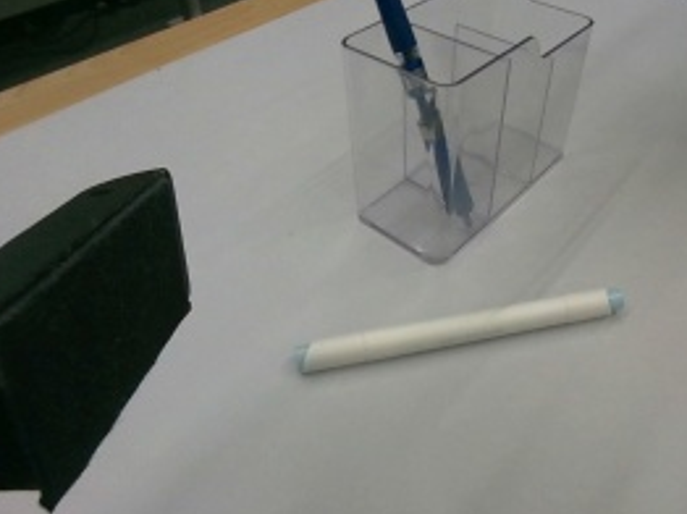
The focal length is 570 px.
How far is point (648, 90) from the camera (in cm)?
40.6
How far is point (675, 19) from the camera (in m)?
0.494
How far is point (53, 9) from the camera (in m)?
1.968
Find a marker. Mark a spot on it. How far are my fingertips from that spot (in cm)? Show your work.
Where the fingertips would meet: at (468, 247), depth: about 11.2 cm
Marker: at (386, 342), depth: about 24.0 cm
Forward = object depth - fingertip depth = 24.0 - 11.2 = 12.8 cm
Right of the fingertips: about -2.2 cm
Down from the fingertips: about 4.7 cm
Distance = sqrt(forward^2 + right^2 + down^2) = sqrt(12.8^2 + (-2.2)^2 + 4.7^2) = 13.8 cm
